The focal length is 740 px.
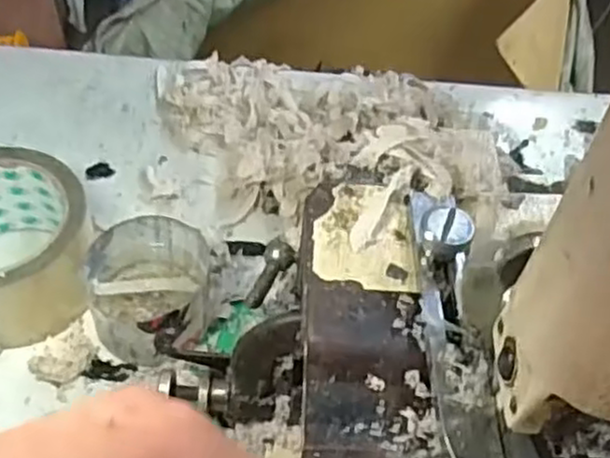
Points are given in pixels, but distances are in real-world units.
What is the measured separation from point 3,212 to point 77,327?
0.294 feet

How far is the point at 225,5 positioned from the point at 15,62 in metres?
0.373

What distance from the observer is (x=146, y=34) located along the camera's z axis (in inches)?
32.71

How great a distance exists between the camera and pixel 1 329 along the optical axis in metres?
0.404

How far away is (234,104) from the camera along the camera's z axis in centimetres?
54.2

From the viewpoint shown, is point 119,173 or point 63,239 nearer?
point 63,239

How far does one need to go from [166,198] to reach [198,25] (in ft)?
1.427

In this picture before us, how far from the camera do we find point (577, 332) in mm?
164

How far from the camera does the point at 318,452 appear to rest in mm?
244

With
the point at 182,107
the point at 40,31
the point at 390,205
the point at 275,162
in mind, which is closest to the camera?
the point at 390,205

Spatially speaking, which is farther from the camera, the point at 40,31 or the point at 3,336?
the point at 40,31

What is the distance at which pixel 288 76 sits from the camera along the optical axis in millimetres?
569

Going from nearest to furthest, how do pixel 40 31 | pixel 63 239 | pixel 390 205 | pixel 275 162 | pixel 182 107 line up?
pixel 390 205, pixel 63 239, pixel 275 162, pixel 182 107, pixel 40 31

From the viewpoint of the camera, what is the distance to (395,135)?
340mm

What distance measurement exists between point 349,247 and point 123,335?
6.19 inches

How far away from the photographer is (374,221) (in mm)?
302

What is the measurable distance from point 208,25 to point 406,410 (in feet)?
2.299

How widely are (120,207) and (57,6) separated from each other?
4.219 ft

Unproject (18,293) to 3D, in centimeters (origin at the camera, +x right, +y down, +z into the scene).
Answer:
(-15.9, 3.6, 40.2)

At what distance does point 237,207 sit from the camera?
19.24 inches

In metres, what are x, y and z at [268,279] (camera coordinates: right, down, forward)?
(-0.016, 0.023, 0.326)

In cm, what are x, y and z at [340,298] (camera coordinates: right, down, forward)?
(1.4, 2.7, 28.1)

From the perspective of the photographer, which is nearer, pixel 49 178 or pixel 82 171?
pixel 49 178
